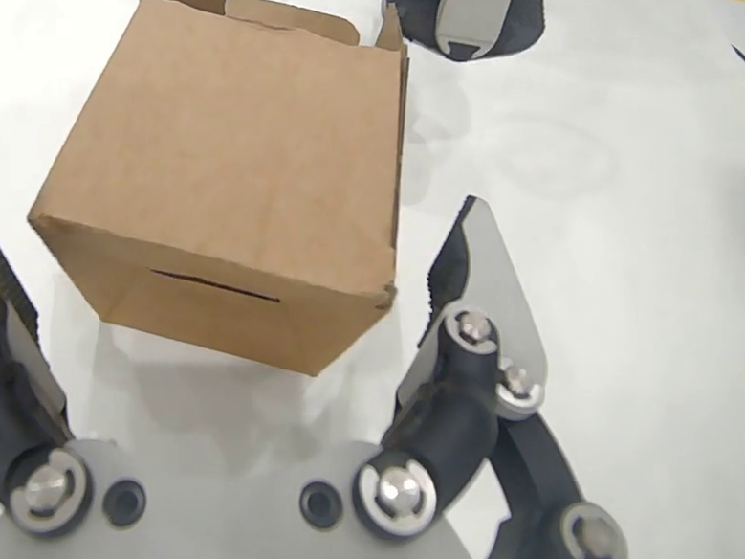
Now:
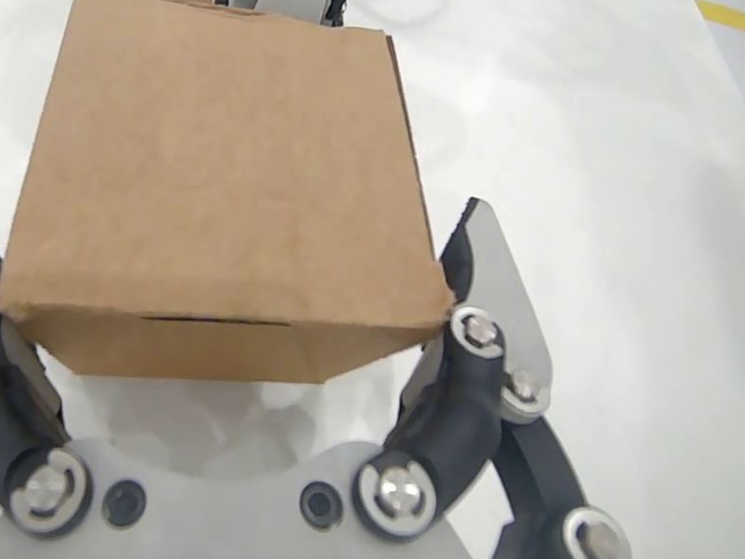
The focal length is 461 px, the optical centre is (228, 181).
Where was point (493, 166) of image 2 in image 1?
[515, 202]
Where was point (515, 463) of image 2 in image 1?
on the gripper
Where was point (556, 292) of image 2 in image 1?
[597, 329]
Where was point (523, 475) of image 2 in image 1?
on the gripper
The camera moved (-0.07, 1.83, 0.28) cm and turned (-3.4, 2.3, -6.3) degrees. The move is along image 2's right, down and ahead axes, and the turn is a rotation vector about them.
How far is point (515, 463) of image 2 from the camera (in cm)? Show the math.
In image 1: it moves with the camera, so can't triangulate
Depth ≈ 7.4 cm
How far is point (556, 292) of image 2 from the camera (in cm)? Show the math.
In image 1: (597, 329)
Lens distortion: too large to triangulate
Depth ≈ 18.2 cm
